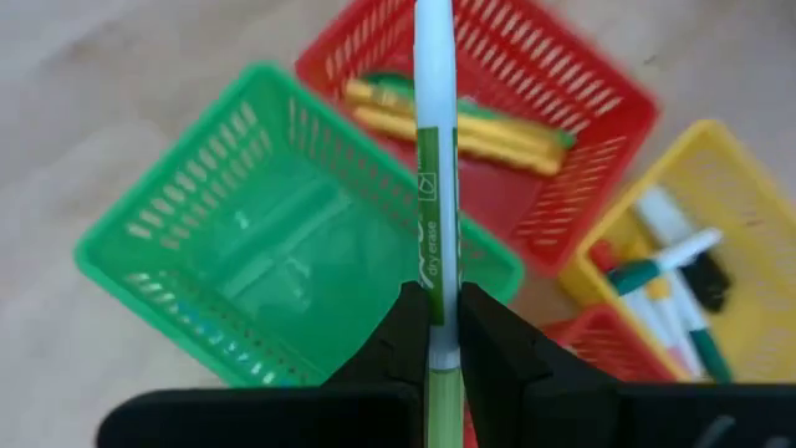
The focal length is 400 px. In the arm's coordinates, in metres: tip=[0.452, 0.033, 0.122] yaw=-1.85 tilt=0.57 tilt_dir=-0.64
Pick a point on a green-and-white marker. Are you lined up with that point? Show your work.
Green-and-white marker: pixel (434, 187)
Spot straight below the gripper: (375, 300)
Gap right in the picture ≈ -0.008 m (measured parallel to the ground, though from here the point appears right of the landing spot)
Gap up in the picture ≈ 0.025 m
Picture right, in the arm's axes = (cos(yaw), sin(yaw)) = (cos(-1.85), sin(-1.85)) = (-0.276, -0.961)
Picture up, in the arm's axes = (-sin(yaw), cos(yaw)) = (0.961, -0.276)
Move = gap right · picture right + gap up · picture up = -0.008 · (-0.276, -0.961) + 0.025 · (0.961, -0.276) = (0.026, 0.001) m
New position = tip + move = (0.452, 0.033) + (0.026, 0.001) = (0.478, 0.034) m
Distance to move = √(0.026² + 0.001²) = 0.026 m
Lined up (within 0.02 m)? 0.026 ≥ 0.02, so no
